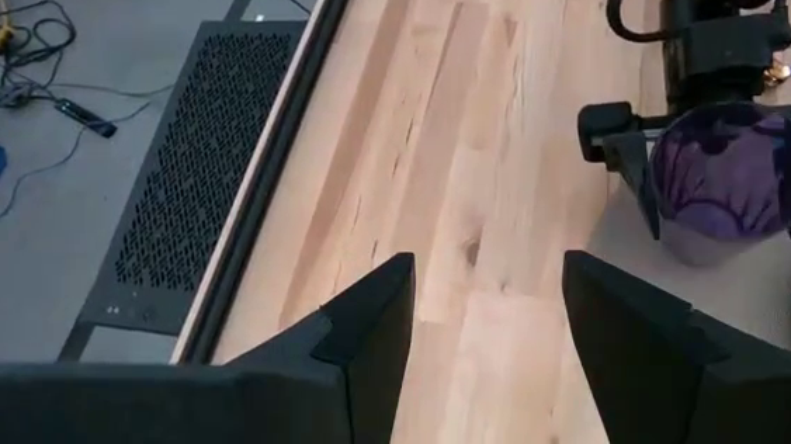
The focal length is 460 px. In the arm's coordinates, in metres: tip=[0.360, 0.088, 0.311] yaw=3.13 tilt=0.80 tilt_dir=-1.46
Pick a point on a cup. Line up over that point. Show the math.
Cup: pixel (735, 156)
Going straight down, the gripper lands at: (507, 372)
Offset right in the image ≈ 0.158 m
Offset up in the image ≈ 0.122 m
Image right, in the arm's axes = (cos(yaw), sin(yaw)) = (cos(3.13), sin(3.13)) = (-1.000, 0.012)
Image up, in the arm's axes = (-sin(yaw), cos(yaw)) = (-0.012, -1.000)
Move = offset right × image right + offset up × image up = 0.158 × (-1.000, 0.012) + 0.122 × (-0.012, -1.000) = (-0.159, -0.120) m
Target = tip + move = (0.360, 0.088) + (-0.159, -0.120) = (0.201, -0.032) m
Length of the move = √((-0.159)² + (-0.120)²) = 0.199 m
Lined up to begin with (within 0.02 m)? 0.199 ≥ 0.02, so no
